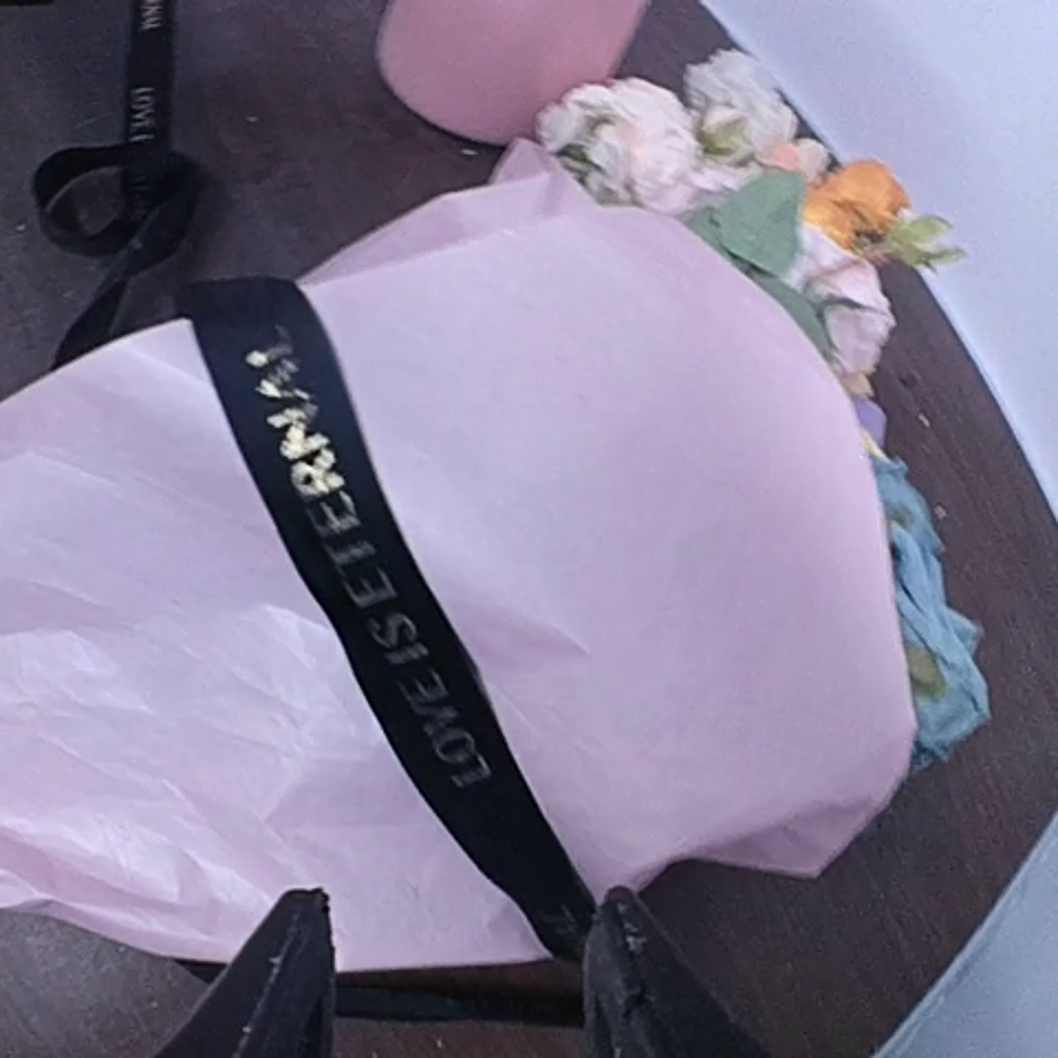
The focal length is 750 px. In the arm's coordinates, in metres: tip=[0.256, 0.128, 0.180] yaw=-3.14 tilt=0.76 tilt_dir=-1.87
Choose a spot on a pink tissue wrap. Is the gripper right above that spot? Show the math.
Pink tissue wrap: pixel (42, 677)
Where the gripper would land: (357, 844)
Error right in the image ≈ -0.086 m
Error up in the image ≈ 0.040 m
Image right, in the arm's axes = (cos(yaw), sin(yaw)) = (cos(-3.14), sin(-3.14)) = (-1.000, -0.002)
Image up, in the arm's axes = (-sin(yaw), cos(yaw)) = (0.002, -1.000)
Move = error right · image right + error up · image up = -0.086 · (-1.000, -0.002) + 0.040 · (0.002, -1.000) = (0.086, -0.040) m
New position = tip + move = (0.256, 0.128) + (0.086, -0.040) = (0.342, 0.088) m
Distance to move = √(0.086² + (-0.040)²) = 0.095 m
Lined up (within 0.02 m)? 0.095 ≥ 0.02, so no
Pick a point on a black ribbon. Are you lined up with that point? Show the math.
Black ribbon: pixel (263, 340)
Where the gripper would land: (357, 844)
Error right in the image ≈ -0.030 m
Error up in the image ≈ 0.103 m
Image right, in the arm's axes = (cos(yaw), sin(yaw)) = (cos(-3.14), sin(-3.14)) = (-1.000, -0.002)
Image up, in the arm's axes = (-sin(yaw), cos(yaw)) = (0.002, -1.000)
Move = error right · image right + error up · image up = -0.030 · (-1.000, -0.002) + 0.103 · (0.002, -1.000) = (0.030, -0.103) m
New position = tip + move = (0.256, 0.128) + (0.030, -0.103) = (0.286, 0.025) m
Distance to move = √(0.030² + (-0.103)²) = 0.107 m
Lined up (within 0.02 m)? 0.107 ≥ 0.02, so no
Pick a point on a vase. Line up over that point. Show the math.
Vase: pixel (477, 67)
Where the gripper would land: (357, 844)
Error right in the image ≈ 0.048 m
Error up in the image ≈ 0.316 m
Image right, in the arm's axes = (cos(yaw), sin(yaw)) = (cos(-3.14), sin(-3.14)) = (-1.000, -0.002)
Image up, in the arm's axes = (-sin(yaw), cos(yaw)) = (0.002, -1.000)
Move = error right · image right + error up · image up = 0.048 · (-1.000, -0.002) + 0.316 · (0.002, -1.000) = (-0.047, -0.316) m
New position = tip + move = (0.256, 0.128) + (-0.047, -0.316) = (0.209, -0.188) m
Distance to move = √((-0.047)² + (-0.316)²) = 0.319 m
Lined up already (within 0.02 m)? 0.319 ≥ 0.02, so no
